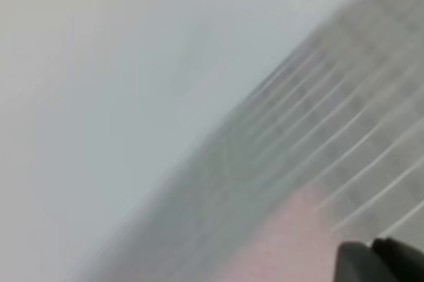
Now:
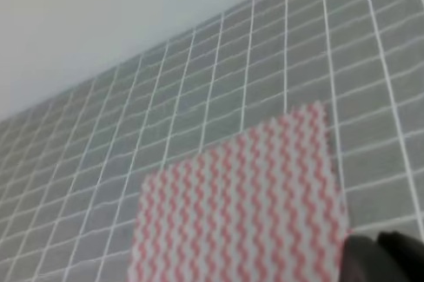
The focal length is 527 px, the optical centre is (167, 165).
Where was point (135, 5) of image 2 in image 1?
[133, 154]
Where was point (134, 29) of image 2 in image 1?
[139, 174]
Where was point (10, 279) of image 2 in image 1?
out of view
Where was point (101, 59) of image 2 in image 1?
[120, 210]
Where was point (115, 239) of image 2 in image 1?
out of view
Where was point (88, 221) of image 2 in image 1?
out of view
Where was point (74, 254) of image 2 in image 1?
out of view
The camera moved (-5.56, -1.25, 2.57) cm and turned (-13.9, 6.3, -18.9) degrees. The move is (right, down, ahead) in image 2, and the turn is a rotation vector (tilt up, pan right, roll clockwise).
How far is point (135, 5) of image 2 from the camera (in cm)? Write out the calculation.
Same point in image 1: (133, 154)
Lens distortion: small
With the camera's turn undone = (133, 154) rotated by (13.9, -6.3, 18.9) degrees = (100, 3)
Parallax in x = 100 - 135 = -35 px
Pixels from centre = 100 - 167 = -67 px
Depth = (focal length · move right - pixels from centre · move ahead) / parallax = (527 · (-5.56) - (-67) · 2.57) / (-35) = (-2930.12 - (-172.19)) / (-35) = -2757.93 / (-35) = 78.8 cm
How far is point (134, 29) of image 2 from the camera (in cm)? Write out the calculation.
Same point in image 1: (139, 174)
Lens distortion: small
With the camera's turn undone = (139, 174) rotated by (13.9, -6.3, 18.9) degrees = (100, 26)
Parallax in x = 100 - 134 = -34 px
Pixels from centre = 100 - 167 = -67 px
Depth = (focal length · move right - pixels from centre · move ahead) / parallax = (527 · (-5.56) - (-67) · 2.57) / (-34) = (-2930.12 - (-172.19)) / (-34) = -2757.93 / (-34) = 81.1 cm
